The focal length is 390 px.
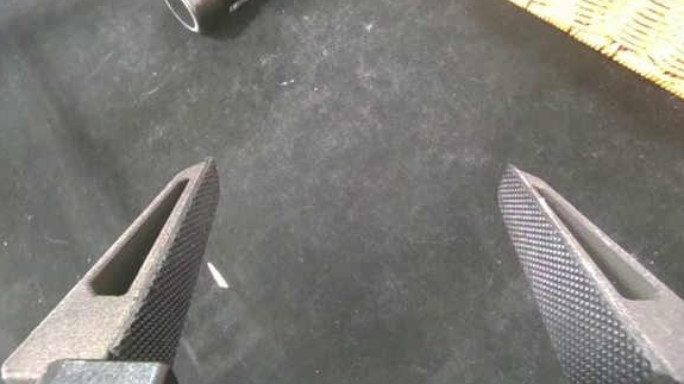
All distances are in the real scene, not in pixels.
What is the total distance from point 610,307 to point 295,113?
0.784ft

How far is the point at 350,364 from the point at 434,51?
0.215 m

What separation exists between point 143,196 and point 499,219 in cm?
25.5

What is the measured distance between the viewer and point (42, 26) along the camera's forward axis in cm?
37.8

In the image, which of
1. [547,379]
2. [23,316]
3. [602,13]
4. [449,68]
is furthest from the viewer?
[23,316]

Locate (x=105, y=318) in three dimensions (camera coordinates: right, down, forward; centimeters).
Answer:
(-4.9, 2.6, 7.7)

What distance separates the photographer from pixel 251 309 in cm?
25.0

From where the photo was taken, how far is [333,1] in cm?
30.8

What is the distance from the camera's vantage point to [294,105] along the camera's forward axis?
287mm

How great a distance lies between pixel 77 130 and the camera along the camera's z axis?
0.329 metres

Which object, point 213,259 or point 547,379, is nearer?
point 547,379

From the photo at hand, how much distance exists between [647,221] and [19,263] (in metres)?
0.440

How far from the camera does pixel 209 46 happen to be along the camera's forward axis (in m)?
0.325

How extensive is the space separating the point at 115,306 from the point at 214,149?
0.225 m

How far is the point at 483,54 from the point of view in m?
0.265

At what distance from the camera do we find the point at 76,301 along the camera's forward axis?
0.081m

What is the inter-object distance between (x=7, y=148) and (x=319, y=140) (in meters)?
0.297

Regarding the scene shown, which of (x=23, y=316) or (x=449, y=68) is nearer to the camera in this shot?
(x=449, y=68)

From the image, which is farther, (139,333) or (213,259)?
(213,259)

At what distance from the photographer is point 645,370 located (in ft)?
0.226

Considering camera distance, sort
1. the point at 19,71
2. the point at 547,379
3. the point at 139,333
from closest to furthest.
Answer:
the point at 139,333
the point at 547,379
the point at 19,71

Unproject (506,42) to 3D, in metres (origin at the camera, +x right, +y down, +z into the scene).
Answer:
(0.111, -0.101, 0.264)

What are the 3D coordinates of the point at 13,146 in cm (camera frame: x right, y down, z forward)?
(-29.9, -4.1, 33.9)
